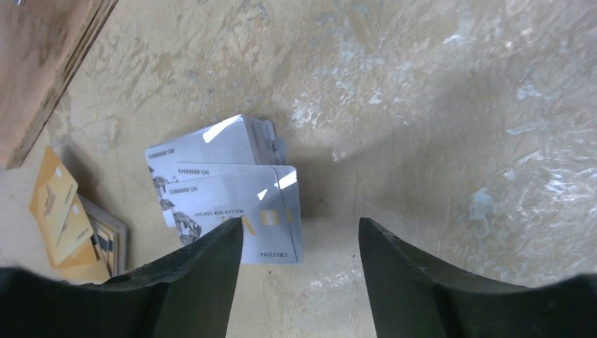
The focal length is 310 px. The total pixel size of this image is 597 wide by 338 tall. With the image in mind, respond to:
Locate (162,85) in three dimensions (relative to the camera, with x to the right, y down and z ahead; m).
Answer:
(-0.099, -0.061, 0.212)

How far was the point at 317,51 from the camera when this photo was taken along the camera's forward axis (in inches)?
6.24

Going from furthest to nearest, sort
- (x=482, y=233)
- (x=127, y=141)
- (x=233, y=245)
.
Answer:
(x=127, y=141)
(x=482, y=233)
(x=233, y=245)

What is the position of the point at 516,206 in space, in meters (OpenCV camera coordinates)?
(0.095, 0.015, 0.135)

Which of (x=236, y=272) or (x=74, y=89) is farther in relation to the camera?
(x=74, y=89)

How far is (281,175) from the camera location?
157mm

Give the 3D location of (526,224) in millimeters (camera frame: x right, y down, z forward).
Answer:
(99, 23, 135)

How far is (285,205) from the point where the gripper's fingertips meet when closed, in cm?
1.7

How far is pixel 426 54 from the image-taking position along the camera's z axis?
13.7 cm

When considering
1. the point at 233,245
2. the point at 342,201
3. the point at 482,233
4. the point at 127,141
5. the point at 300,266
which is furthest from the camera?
the point at 127,141

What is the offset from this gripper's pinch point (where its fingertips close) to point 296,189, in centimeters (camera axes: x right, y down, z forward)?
(-0.2, -1.8, 0.8)

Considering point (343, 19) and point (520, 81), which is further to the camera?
point (343, 19)

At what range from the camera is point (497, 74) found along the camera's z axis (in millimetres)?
127

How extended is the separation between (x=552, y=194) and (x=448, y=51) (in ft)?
0.248

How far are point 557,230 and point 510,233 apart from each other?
17 mm

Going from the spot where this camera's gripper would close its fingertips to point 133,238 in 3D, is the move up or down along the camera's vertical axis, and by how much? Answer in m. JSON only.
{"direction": "down", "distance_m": 0.031}

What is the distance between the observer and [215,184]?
0.580 feet

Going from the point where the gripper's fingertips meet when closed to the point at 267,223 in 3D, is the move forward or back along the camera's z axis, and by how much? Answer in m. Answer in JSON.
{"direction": "forward", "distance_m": 0.019}

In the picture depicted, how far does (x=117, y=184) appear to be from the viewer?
261mm

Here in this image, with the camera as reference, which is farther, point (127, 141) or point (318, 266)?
point (127, 141)

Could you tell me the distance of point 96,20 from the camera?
0.216m

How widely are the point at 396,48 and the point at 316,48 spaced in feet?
0.133

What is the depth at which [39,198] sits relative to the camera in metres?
0.287

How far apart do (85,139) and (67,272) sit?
0.134 metres

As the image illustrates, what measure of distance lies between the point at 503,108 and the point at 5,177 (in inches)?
19.28

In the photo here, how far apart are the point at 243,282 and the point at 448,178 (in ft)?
0.511

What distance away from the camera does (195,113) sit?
204 millimetres
